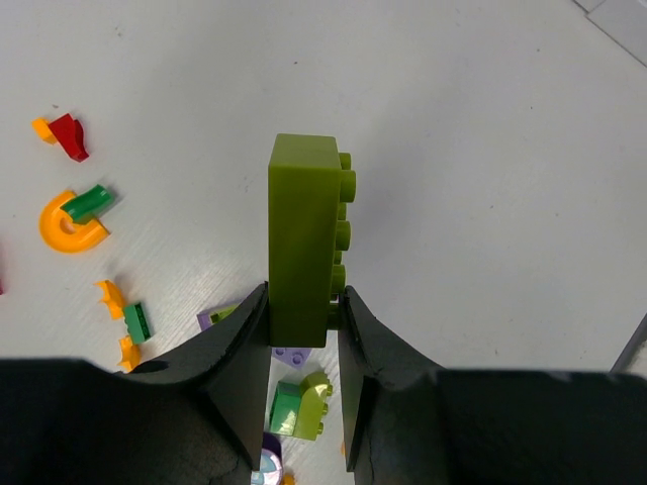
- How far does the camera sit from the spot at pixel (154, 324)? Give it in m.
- 0.330 m
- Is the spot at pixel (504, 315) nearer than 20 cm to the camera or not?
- no
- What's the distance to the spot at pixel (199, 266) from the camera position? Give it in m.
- 0.336 m
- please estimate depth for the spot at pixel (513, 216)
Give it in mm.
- 374 mm
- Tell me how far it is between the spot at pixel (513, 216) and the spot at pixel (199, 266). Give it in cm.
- 29.2 cm
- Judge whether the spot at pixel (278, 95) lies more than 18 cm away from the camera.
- yes
